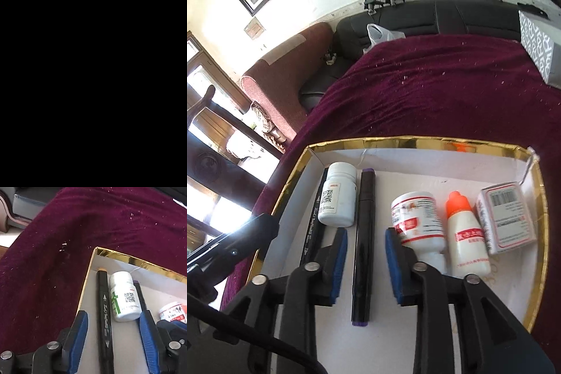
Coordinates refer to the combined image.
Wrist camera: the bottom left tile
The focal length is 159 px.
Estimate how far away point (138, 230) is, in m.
0.333
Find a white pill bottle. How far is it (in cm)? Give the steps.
Position in the image: (125, 297)
Edge pixels: (118, 271), (129, 321)
Apparent size = √((129 − 118)² + (321 − 271)²) = 51 px
Physical size ≈ 6.3 cm
Distance = focal length × physical size ÷ apparent size = 159 × 6.3 ÷ 51 = 19.6 cm
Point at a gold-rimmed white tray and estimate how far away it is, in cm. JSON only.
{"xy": [153, 266], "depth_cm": 22.3}
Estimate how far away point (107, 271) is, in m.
0.221
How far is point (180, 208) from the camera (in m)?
0.546
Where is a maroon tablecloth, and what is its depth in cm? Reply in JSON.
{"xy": [112, 217], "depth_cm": 32.2}
